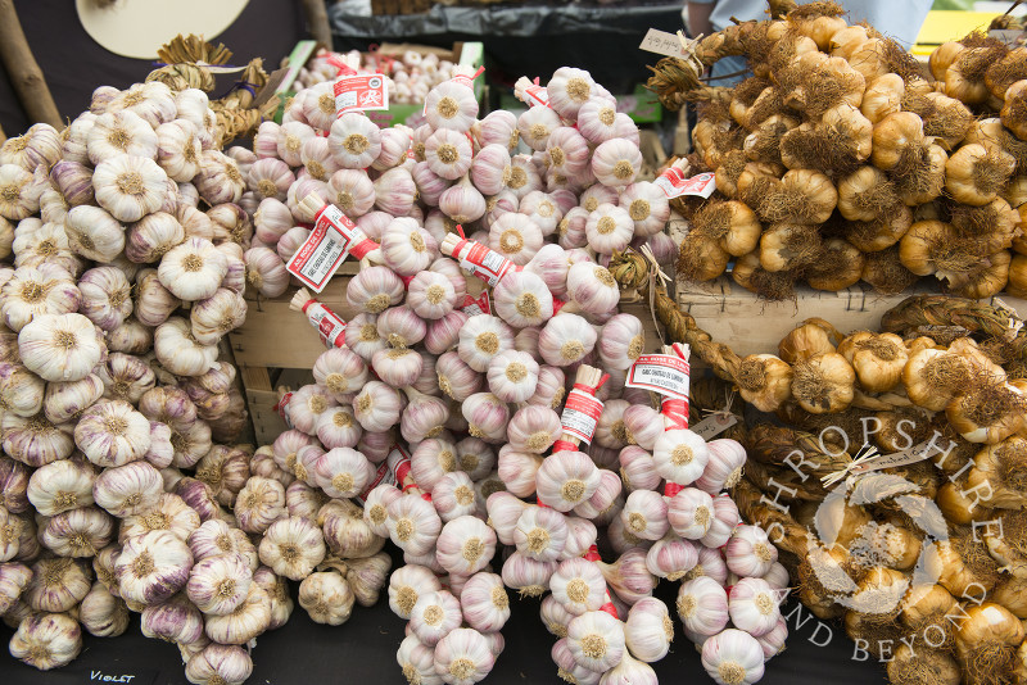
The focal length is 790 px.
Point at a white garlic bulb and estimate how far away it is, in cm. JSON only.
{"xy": [60, 346], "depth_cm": 54.1}
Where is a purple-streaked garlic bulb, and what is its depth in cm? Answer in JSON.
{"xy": [566, 480], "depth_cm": 54.4}
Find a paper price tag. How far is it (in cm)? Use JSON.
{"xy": [322, 250], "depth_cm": 64.5}
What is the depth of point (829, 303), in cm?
65.4
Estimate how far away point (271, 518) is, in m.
0.638
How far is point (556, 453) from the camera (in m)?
0.554
